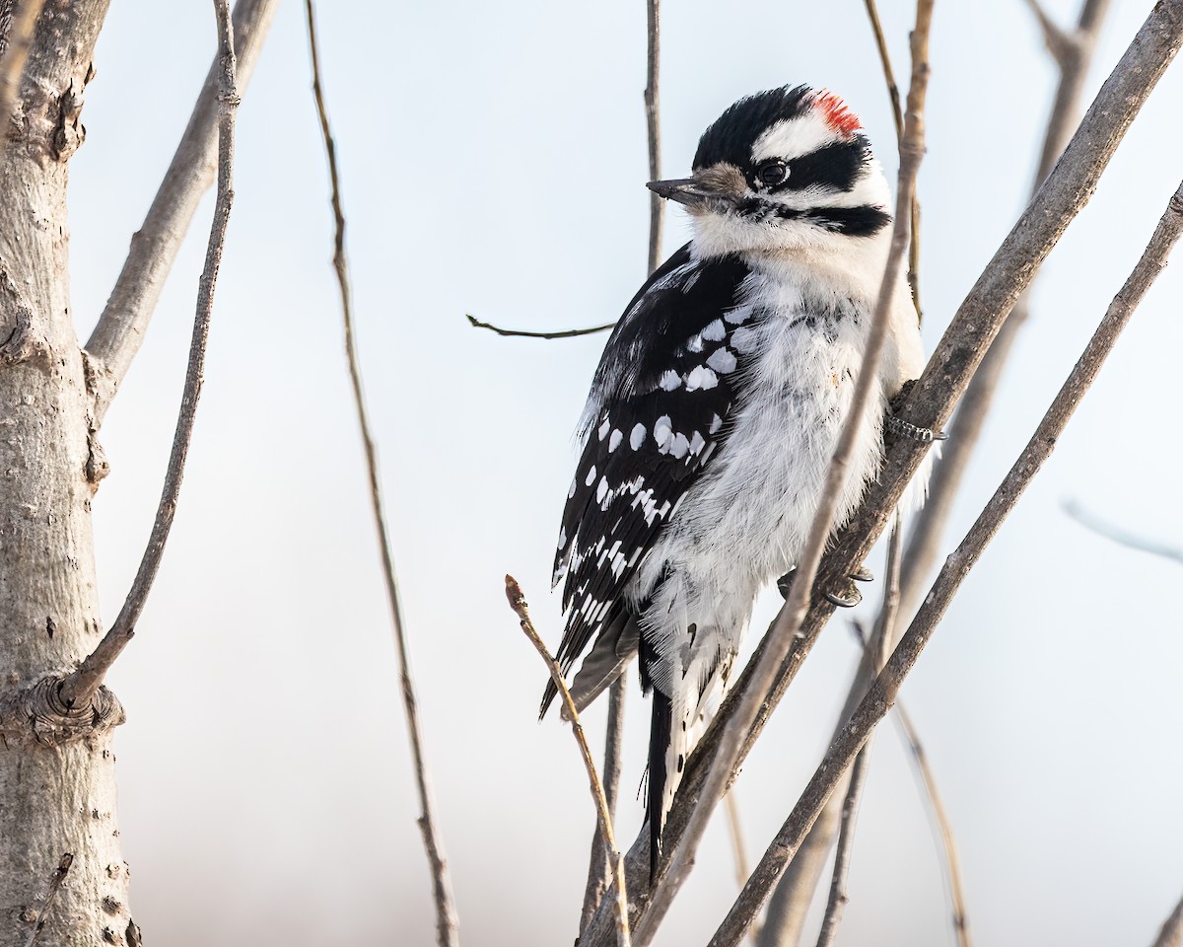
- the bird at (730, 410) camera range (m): 0.32
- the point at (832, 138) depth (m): 0.35
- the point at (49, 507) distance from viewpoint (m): 0.27
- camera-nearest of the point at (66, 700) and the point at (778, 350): point at (66, 700)
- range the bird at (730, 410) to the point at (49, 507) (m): 0.12
